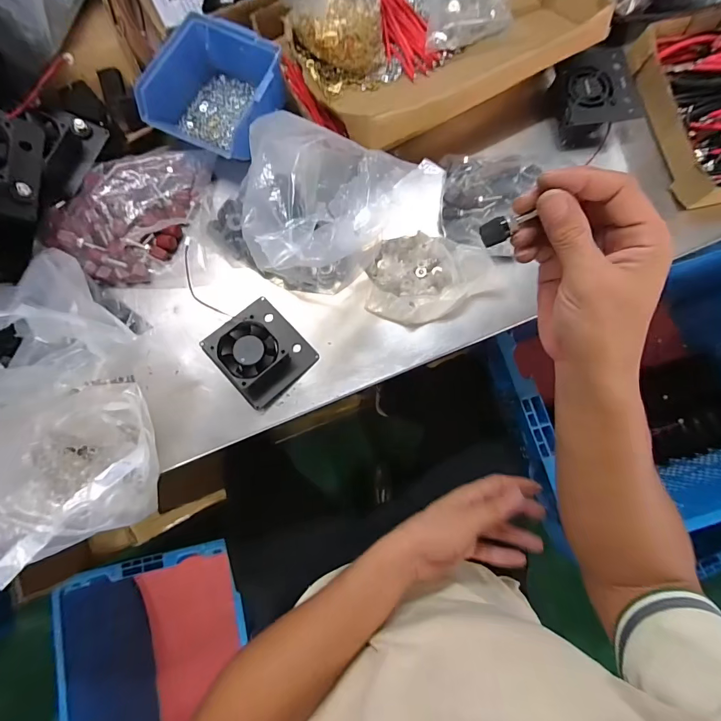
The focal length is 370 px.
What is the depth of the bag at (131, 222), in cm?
42.0
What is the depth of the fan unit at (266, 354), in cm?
39.4
